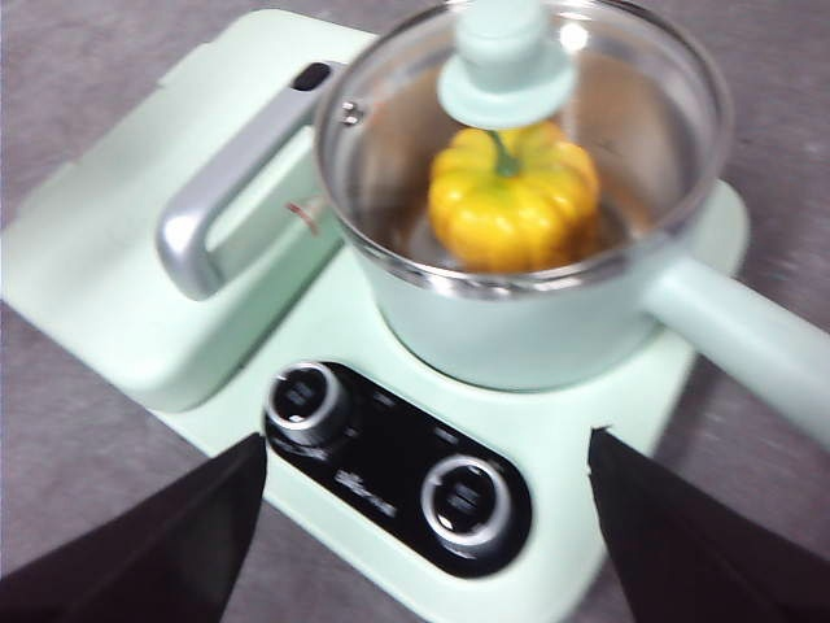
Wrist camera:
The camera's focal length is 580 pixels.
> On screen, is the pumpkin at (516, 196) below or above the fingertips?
The pumpkin at (516, 196) appears above the fingertips in the photo.
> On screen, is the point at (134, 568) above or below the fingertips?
In the image, the point at (134, 568) is below the fingertips.
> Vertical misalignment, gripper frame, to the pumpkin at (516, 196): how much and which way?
Go 1 inch up.
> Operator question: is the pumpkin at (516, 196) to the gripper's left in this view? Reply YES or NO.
NO
